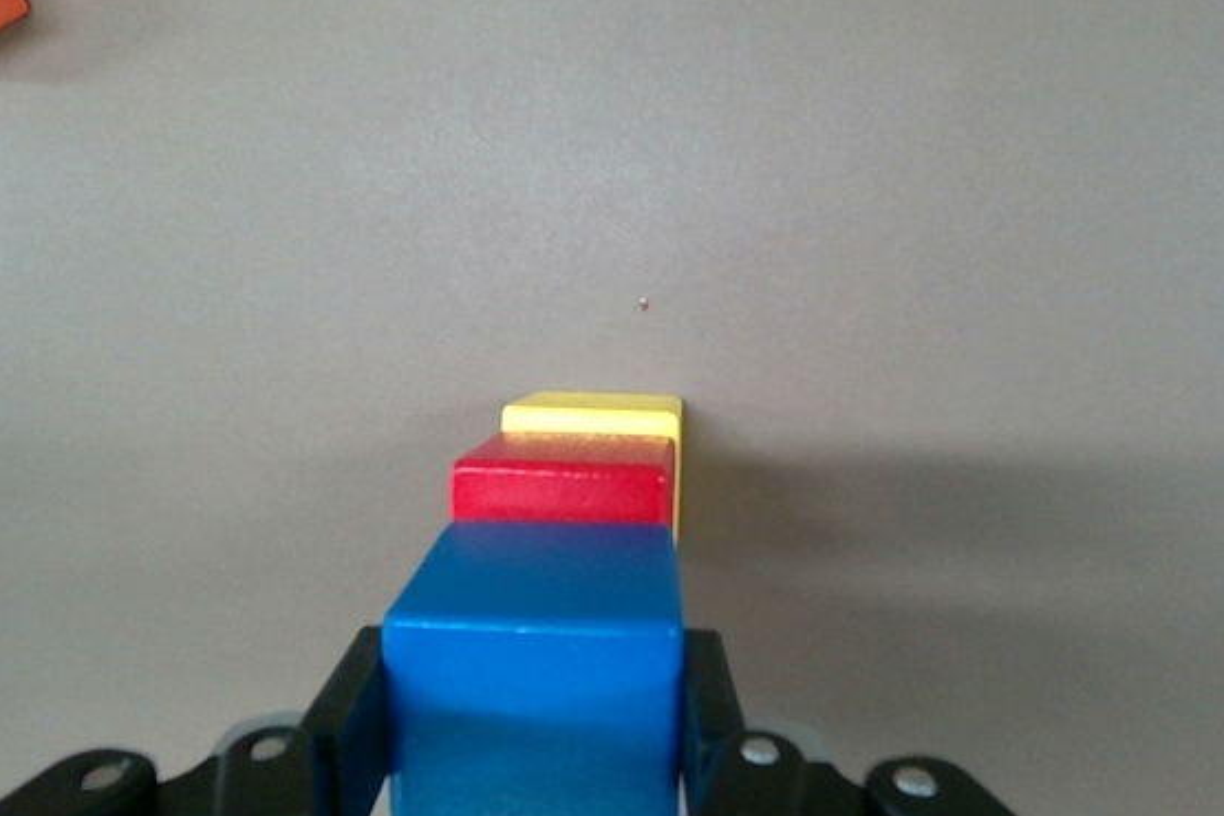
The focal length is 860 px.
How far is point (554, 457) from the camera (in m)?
0.19
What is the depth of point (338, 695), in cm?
13.2
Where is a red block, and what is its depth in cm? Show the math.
Pixel: (519, 475)
Endpoints: (453, 475), (673, 480)
Size in pixels = √((673 − 453)² + (480 − 475)²) = 220 px
Real size ≈ 4.9 cm
Distance from the camera = focal length × real size ÷ size in pixels = 860 × 4.9 ÷ 220 = 19.2 cm
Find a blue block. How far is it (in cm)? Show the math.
Pixel: (534, 634)
Endpoints: (389, 705), (678, 705)
Size in pixels = 678 − 389 = 289 px
Real size ≈ 4.7 cm
Distance from the camera = focal length × real size ÷ size in pixels = 860 × 4.7 ÷ 289 = 14.0 cm
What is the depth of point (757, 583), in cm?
28.0
